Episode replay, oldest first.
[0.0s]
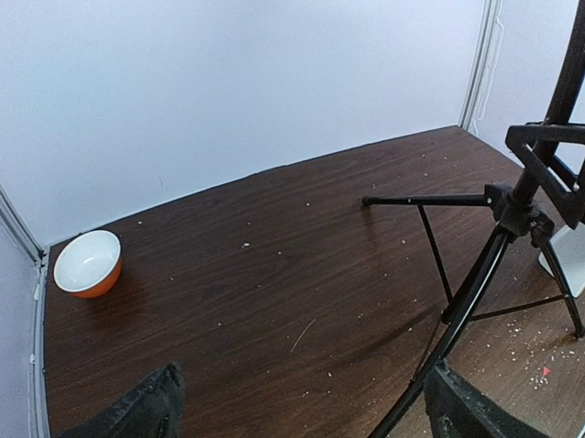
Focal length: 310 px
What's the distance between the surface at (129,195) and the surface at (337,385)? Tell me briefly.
Somewhere around 48.3 cm.
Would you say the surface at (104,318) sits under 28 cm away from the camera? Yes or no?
No.
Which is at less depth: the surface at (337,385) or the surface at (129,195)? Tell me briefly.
Going with the surface at (337,385).
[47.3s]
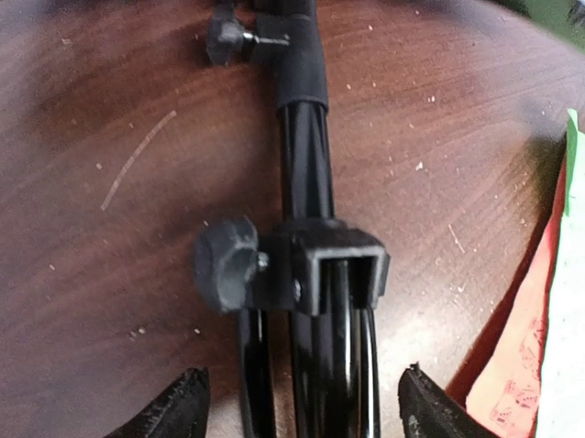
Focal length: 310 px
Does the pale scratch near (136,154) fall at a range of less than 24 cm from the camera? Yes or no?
Yes.
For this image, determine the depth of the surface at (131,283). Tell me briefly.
11.7 cm.
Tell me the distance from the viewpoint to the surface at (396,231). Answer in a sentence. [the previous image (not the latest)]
The camera is 49.3 cm from the surface at (396,231).
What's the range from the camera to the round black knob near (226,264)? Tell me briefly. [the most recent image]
Roughly 7.4 cm from the viewpoint.
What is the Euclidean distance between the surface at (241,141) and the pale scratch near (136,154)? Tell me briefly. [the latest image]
Roughly 4.8 cm.
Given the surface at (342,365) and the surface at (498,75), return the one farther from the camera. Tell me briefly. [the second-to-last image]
Looks like the surface at (498,75).
